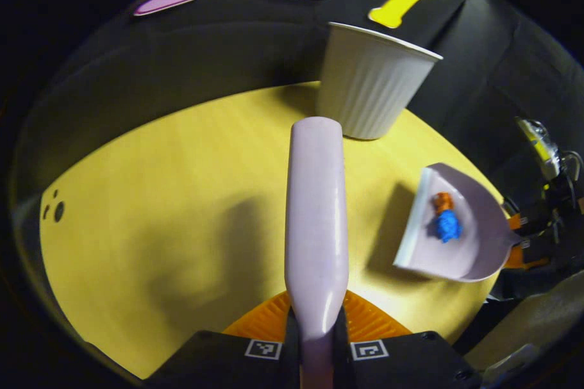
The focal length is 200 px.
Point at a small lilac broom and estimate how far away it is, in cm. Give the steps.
Location: (317, 213)
Edges: (284, 270), (349, 270)
Apparent span = 349 − 284 = 65 px
True span ≈ 3.5 cm
Distance = focal length × true span / apparent span = 200 × 3.5 / 65 = 10.8 cm
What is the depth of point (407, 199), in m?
0.307
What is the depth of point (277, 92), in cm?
42.8
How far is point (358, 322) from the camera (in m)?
0.090
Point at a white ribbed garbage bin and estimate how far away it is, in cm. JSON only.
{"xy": [370, 85], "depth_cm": 25.0}
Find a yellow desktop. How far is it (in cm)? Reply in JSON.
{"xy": [173, 219], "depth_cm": 22.8}
